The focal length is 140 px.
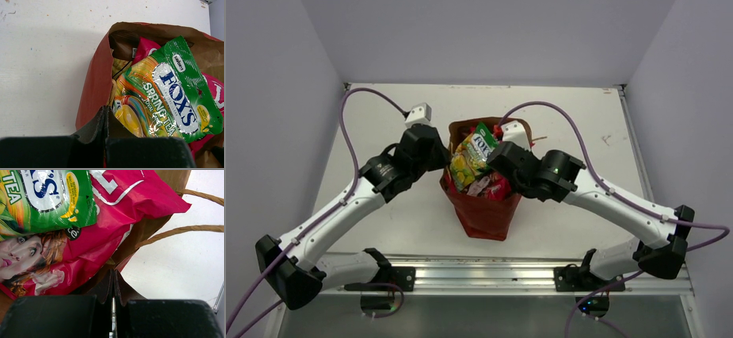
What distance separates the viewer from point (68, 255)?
0.463 ft

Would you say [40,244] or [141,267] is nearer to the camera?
[40,244]

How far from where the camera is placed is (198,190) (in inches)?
16.29

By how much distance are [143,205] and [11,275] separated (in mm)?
151

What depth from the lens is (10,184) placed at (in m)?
0.112

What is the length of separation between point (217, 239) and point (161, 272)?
225 mm

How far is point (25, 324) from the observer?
0.097ft

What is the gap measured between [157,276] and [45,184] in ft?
1.257

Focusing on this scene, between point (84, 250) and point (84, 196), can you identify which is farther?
point (84, 250)

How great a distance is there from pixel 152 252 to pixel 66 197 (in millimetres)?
336

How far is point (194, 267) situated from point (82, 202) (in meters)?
0.448

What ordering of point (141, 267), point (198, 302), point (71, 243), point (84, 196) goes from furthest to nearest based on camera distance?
point (141, 267) → point (71, 243) → point (84, 196) → point (198, 302)

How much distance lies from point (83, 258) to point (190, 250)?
400 mm

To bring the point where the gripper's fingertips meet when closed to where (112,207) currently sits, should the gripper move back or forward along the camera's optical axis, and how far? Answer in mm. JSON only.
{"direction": "back", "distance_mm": 30}

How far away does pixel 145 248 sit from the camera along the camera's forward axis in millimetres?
404

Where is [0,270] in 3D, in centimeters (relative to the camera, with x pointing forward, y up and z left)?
(14.3, -1.5, 12.1)

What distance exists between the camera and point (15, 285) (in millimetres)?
146

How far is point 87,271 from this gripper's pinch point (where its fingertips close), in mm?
29

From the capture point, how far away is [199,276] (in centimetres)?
45.3

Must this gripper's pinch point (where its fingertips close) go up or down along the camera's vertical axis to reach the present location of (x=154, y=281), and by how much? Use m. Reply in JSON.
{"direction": "down", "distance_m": 0.060}

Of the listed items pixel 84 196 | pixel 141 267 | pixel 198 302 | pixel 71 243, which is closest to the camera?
pixel 198 302

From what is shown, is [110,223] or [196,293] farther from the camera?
[196,293]

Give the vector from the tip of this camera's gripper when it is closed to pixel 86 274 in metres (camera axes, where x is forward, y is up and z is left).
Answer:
(0.005, -0.003, 0.030)

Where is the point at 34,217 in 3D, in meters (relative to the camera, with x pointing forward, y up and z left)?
(0.116, 0.033, 0.068)

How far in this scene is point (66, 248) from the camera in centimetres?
13.8

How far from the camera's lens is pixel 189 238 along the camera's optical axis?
1.405 ft

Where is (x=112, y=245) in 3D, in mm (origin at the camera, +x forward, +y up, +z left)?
(135, 10, 2)
